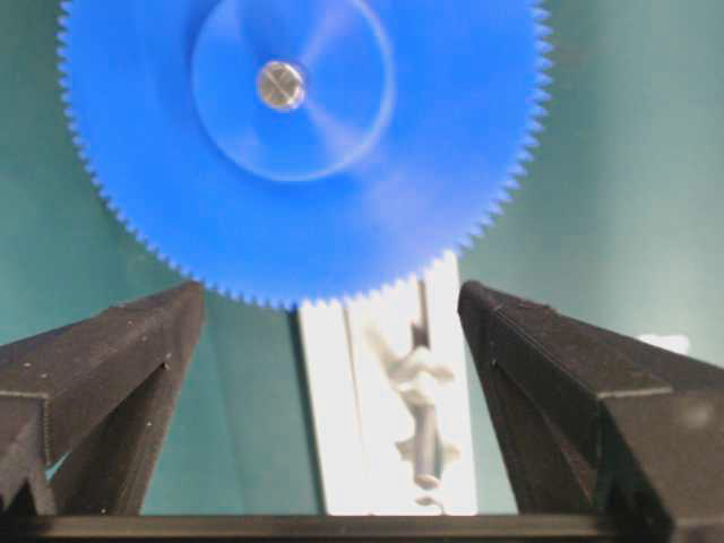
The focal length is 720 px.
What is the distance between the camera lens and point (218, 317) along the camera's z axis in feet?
1.023

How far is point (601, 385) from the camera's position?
0.319 ft

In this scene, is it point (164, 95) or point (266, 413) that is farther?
point (266, 413)

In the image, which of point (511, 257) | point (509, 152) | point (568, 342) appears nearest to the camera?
point (568, 342)

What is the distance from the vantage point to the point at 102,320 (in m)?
0.132

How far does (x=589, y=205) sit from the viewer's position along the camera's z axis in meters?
0.285

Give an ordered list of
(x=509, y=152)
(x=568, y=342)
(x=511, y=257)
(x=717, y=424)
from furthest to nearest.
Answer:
(x=511, y=257) > (x=509, y=152) > (x=568, y=342) > (x=717, y=424)

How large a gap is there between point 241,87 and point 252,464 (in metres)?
0.178

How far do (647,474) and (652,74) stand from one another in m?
0.218

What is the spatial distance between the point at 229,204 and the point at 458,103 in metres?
0.084

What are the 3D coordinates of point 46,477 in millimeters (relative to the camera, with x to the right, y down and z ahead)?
(-43, 30, 101)

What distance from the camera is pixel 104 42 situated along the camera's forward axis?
238mm

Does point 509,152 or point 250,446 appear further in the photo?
point 250,446

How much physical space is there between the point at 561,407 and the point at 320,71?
154mm

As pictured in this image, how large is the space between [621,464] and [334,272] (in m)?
0.164

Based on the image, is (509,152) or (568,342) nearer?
(568,342)

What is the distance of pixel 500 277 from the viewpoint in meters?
0.297

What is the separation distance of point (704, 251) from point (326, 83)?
0.168 meters

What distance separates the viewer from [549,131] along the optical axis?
278mm

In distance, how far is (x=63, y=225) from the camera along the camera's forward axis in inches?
12.10

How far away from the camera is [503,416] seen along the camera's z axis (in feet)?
0.447

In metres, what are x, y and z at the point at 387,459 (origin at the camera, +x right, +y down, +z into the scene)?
(0.016, 0.079, 0.296)

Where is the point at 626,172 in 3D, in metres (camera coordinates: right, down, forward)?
(0.108, -0.037, 0.280)
